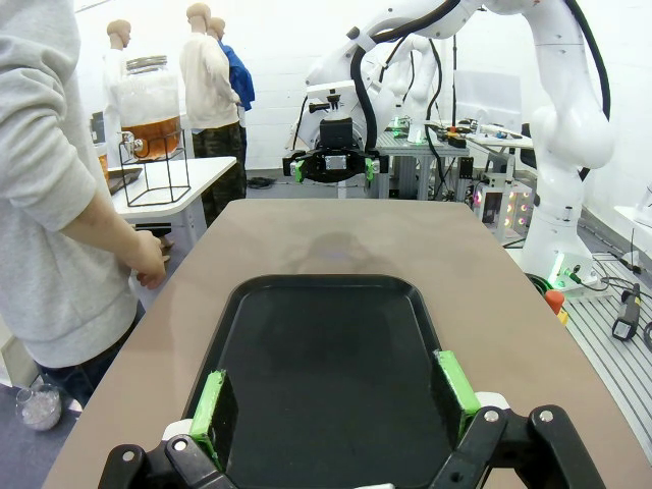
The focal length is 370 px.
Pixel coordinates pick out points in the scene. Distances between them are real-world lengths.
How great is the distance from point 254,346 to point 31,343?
0.349 m

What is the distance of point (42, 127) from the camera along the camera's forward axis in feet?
0.904

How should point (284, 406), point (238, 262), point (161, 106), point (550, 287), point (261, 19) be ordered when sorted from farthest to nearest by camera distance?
point (261, 19) > point (161, 106) > point (550, 287) > point (238, 262) > point (284, 406)

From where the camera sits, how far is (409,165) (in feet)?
7.674

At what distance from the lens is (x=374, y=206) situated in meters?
0.803

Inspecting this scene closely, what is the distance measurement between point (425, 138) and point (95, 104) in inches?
133.14

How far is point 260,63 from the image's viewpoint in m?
3.191

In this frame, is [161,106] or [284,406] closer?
[284,406]

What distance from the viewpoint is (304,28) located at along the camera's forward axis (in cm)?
298.0

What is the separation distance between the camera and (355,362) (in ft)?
1.319

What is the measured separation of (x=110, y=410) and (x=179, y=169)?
0.960m

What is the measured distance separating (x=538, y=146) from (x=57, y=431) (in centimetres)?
181.6

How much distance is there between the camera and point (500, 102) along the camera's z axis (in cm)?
187.6

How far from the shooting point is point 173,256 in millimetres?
2377

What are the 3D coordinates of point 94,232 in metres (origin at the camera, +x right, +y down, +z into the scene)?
(-0.301, -0.040, 0.387)

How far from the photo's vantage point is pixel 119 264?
0.496m

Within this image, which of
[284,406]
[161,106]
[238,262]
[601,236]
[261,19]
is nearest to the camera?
[284,406]

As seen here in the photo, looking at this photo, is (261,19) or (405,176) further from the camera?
(261,19)

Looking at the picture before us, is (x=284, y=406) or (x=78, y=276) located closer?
(x=284, y=406)

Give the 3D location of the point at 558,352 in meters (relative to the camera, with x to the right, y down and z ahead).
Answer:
(0.286, 0.113, 0.404)

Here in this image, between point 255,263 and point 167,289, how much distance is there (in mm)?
147

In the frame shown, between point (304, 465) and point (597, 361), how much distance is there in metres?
0.551

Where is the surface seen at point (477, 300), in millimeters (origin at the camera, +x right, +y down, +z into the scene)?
(200, 49, 494)
